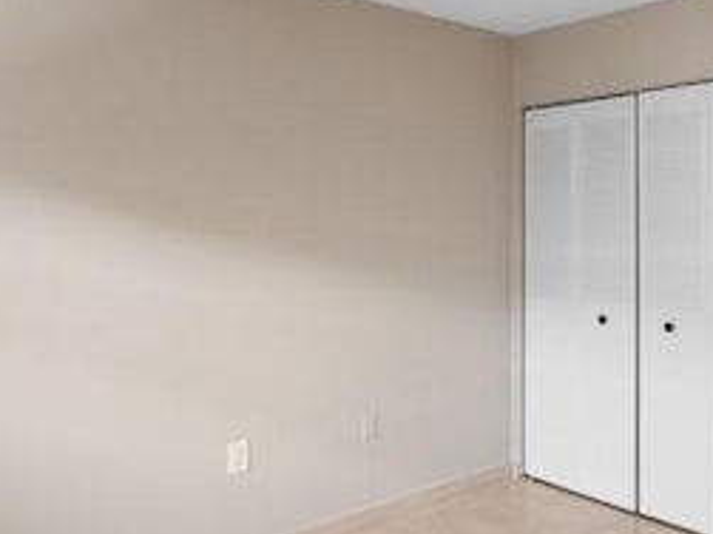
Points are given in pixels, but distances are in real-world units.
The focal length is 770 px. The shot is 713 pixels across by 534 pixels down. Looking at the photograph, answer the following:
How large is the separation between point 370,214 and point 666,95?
1.41 metres

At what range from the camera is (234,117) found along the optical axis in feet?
10.3

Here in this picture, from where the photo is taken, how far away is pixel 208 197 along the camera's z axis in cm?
309

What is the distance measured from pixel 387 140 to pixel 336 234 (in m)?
0.51

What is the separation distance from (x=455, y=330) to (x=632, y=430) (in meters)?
0.96

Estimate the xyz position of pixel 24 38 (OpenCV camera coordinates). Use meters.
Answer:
(-1.02, -0.74, 2.73)

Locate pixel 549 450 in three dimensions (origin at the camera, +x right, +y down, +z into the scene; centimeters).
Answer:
(100, 92, 384)

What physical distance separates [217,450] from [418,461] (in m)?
0.98

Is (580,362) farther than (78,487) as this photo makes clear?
Yes

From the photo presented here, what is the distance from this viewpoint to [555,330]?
12.4ft

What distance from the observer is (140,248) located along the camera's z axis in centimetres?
296

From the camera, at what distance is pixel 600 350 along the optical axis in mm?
3546

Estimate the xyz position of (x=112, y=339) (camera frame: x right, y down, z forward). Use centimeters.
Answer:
(-80, 24, 294)

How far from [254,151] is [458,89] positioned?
1.14m

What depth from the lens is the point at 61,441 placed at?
9.41 feet

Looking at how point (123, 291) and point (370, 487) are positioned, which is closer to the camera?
point (123, 291)

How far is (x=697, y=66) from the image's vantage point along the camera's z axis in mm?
2997

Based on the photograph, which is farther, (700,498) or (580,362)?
(580,362)

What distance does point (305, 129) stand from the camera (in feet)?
10.8

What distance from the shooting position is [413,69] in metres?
3.60

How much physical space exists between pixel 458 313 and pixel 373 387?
23.0 inches
